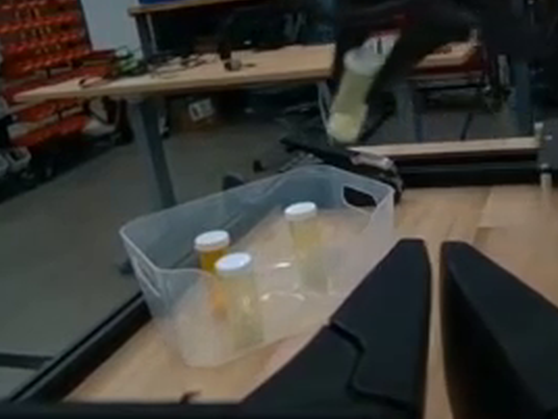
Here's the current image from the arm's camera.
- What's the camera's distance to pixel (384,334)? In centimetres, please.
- About 7.3cm.
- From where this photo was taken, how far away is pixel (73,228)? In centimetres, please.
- The depth is 305.0cm.
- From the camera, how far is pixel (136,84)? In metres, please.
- I'd say 2.233m.
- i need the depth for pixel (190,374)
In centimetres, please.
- Somewhere near 49.6cm.
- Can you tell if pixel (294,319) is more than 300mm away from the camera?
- yes
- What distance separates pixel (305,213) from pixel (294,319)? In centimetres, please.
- They're about 8.7cm apart.
